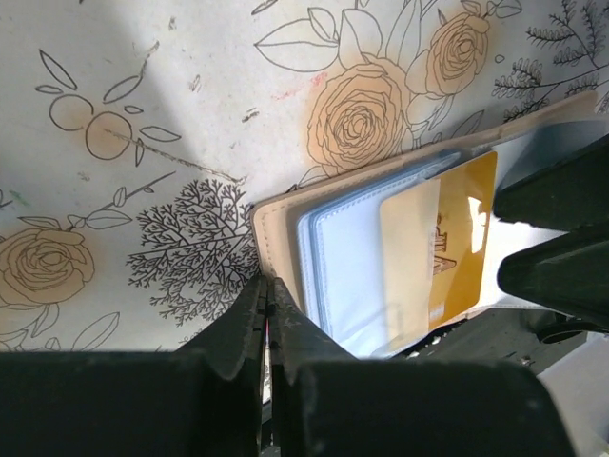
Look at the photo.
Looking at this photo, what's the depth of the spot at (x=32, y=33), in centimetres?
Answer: 8.4 centimetres.
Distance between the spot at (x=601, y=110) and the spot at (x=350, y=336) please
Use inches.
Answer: 6.0 inches.
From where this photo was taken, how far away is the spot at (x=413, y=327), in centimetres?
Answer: 19.1 centimetres.
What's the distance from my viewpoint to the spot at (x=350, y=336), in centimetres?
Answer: 17.4 centimetres.
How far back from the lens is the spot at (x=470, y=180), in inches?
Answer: 6.5 inches.
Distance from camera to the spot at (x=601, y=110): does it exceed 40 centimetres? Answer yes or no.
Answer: No.
